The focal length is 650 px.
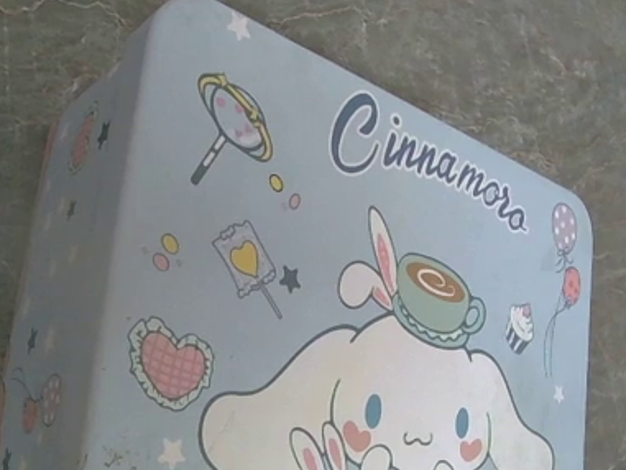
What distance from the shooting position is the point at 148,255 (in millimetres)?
123

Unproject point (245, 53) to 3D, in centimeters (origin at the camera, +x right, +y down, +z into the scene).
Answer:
(-1.5, -4.0, 14.5)

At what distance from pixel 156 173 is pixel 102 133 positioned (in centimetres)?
2.7

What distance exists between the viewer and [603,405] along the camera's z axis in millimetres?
376

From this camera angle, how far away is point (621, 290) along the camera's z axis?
40.7 cm

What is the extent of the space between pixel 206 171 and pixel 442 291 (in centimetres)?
7.8

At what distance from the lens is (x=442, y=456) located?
17.1 cm

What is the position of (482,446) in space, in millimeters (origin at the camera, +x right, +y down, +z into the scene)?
(48, 60, 182)

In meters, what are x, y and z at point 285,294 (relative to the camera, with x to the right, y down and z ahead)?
(-0.006, 0.013, 0.143)

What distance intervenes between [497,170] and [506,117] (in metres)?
0.158

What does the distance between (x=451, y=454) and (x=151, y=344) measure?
0.309 feet

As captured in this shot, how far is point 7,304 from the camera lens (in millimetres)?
175

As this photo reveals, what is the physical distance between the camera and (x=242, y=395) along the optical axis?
0.133m

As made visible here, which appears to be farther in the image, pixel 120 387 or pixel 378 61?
pixel 378 61

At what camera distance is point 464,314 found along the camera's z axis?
18.3cm

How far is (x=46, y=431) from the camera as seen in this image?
0.128 meters

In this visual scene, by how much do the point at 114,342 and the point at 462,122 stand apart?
245 mm

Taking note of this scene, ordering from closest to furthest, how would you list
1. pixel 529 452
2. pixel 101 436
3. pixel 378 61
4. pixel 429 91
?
pixel 101 436 < pixel 529 452 < pixel 378 61 < pixel 429 91

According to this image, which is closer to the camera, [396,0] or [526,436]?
[526,436]

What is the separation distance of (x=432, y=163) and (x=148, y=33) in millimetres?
85

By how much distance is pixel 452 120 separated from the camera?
0.318 m

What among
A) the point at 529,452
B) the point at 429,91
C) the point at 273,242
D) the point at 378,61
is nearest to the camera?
the point at 273,242
